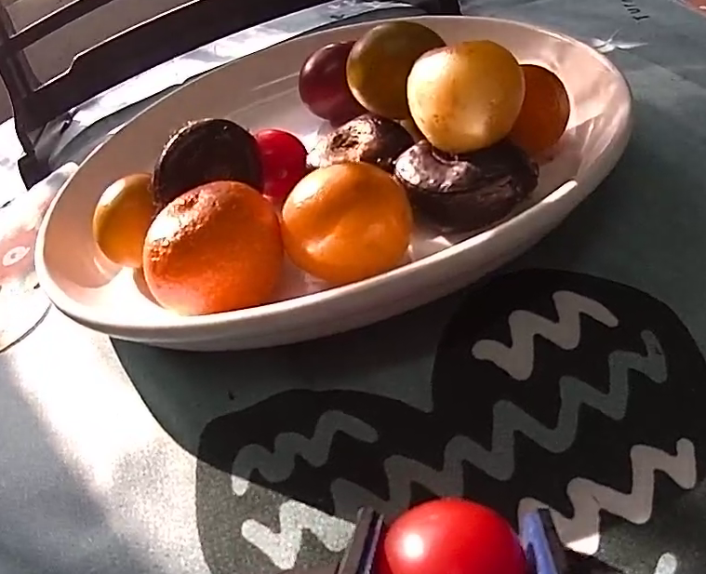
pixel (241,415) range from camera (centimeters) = 16
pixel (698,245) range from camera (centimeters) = 17
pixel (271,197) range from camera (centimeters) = 22
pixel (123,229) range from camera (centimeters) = 21
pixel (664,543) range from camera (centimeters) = 11
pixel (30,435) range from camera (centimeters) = 18
